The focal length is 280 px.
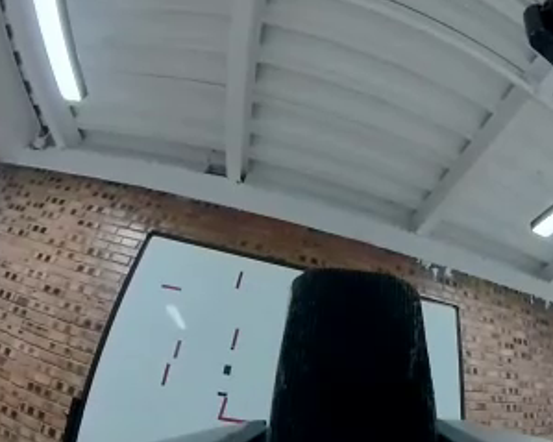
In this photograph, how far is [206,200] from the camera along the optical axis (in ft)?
6.774

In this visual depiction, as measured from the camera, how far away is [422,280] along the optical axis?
1.830m

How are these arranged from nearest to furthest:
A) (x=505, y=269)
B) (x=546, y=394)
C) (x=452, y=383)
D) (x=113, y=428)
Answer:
(x=113, y=428) → (x=452, y=383) → (x=546, y=394) → (x=505, y=269)

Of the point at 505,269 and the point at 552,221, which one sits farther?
the point at 505,269

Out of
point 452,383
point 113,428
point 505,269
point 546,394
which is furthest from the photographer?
point 505,269

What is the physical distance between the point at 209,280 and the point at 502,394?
6.699ft

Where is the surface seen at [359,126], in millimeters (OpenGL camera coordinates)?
(522, 641, -1813)

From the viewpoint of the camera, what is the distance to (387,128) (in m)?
1.760

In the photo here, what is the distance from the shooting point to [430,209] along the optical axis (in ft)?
6.520

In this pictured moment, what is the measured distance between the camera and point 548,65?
39.47 inches

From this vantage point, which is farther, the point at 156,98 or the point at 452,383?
the point at 156,98

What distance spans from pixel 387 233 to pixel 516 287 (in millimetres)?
1400

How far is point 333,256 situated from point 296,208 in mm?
474

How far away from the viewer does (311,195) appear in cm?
239.8

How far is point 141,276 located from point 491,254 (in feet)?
9.563

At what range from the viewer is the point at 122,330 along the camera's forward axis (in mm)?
773

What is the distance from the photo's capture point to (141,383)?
68.3 centimetres

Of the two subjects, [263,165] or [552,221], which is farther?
[263,165]

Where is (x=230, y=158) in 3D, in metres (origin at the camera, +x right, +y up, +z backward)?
(-0.328, 0.445, -2.060)

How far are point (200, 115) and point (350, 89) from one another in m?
1.049

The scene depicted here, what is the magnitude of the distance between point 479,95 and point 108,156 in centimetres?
269.4

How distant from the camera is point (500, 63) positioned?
118.7 centimetres

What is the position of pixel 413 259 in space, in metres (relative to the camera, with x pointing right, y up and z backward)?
(1.033, -0.267, -1.944)
